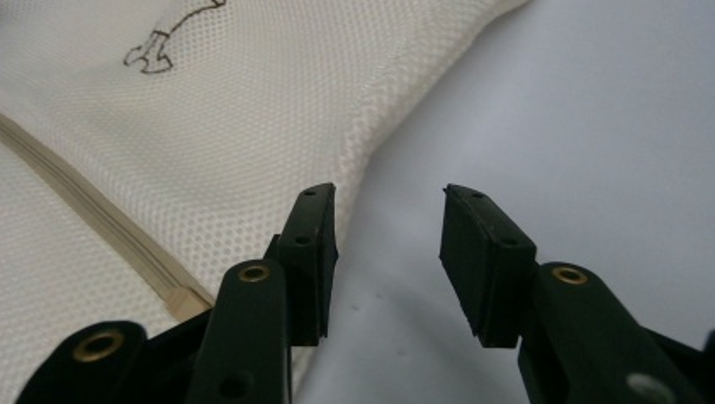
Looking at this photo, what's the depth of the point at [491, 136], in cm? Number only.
16.1
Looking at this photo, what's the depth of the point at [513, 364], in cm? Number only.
12.0
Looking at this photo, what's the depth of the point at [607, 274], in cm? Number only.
12.7
